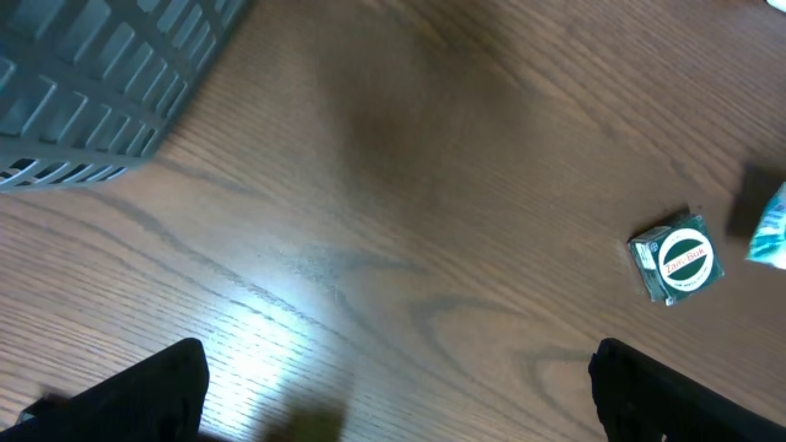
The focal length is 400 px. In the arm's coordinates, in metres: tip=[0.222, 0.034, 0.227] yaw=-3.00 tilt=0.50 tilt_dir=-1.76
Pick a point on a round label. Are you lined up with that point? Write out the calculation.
Round label: at (685, 257)
Where the gripper would land: (343, 265)
Gap right in the picture: about 0.301 m
Gap up in the picture: about 0.008 m
Picture right, in the arm's axes = (cos(yaw), sin(yaw)) = (cos(-3.00), sin(-3.00)) = (-0.990, -0.141)
Picture up, in the arm's axes = (-sin(yaw), cos(yaw)) = (0.141, -0.990)
Move = gap right * picture right + gap up * picture up = 0.301 * (-0.990, -0.141) + 0.008 * (0.141, -0.990) = (-0.297, -0.050) m
Goal = tip + move = (0.222, 0.034) + (-0.297, -0.050) = (-0.075, -0.016) m
Distance to move = sqrt((-0.297)^2 + (-0.050)^2) = 0.301 m
Lined up (within 0.02 m)? 0.301 >= 0.02, so no
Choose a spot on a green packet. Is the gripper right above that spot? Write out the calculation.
Green packet: at (768, 243)
Where the gripper would land: (343, 265)
Gap right in the picture: about 0.367 m
Gap up in the picture: about 0.020 m
Picture right, in the arm's axes = (cos(yaw), sin(yaw)) = (cos(-3.00), sin(-3.00)) = (-0.990, -0.141)
Picture up, in the arm's axes = (-sin(yaw), cos(yaw)) = (0.141, -0.990)
Move = gap right * picture right + gap up * picture up = 0.367 * (-0.990, -0.141) + 0.020 * (0.141, -0.990) = (-0.361, -0.072) m
Goal = tip + move = (0.222, 0.034) + (-0.361, -0.072) = (-0.139, -0.038) m
Distance to move = sqrt((-0.361)^2 + (-0.072)^2) = 0.368 m
Lined up (within 0.02 m)? 0.368 >= 0.02, so no
